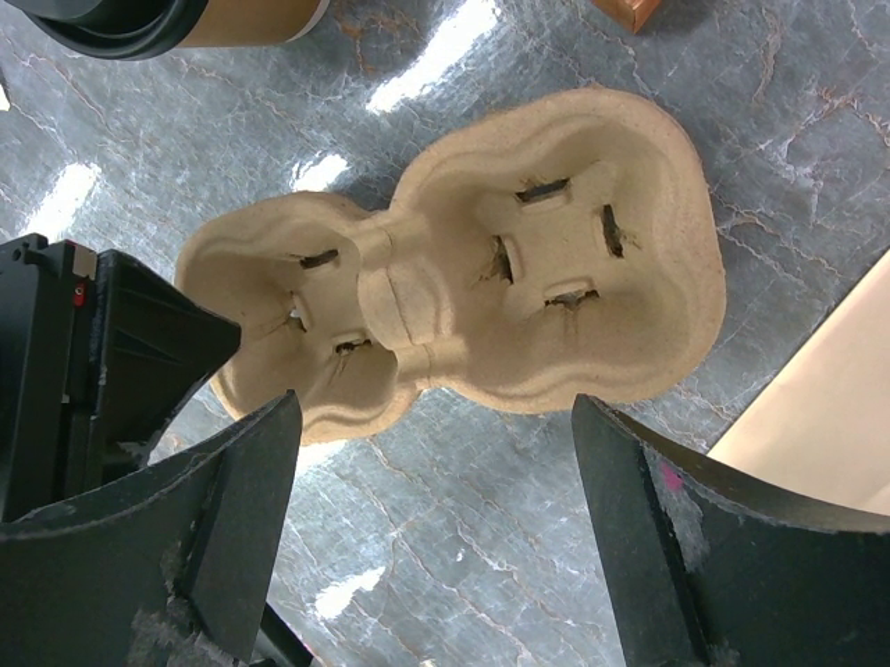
1. How far across, left or right, is the black lid near column 103, row 28 from the jaws?
9.5 centimeters left
2. Are my finger tips less than 20 centimeters off from the tan pulp cup carrier near column 538, row 267? (Y/N)
Y
3. Along the gripper's forward direction, how far do the fingertips have left to the black lid near column 103, row 28?
8.8 centimeters
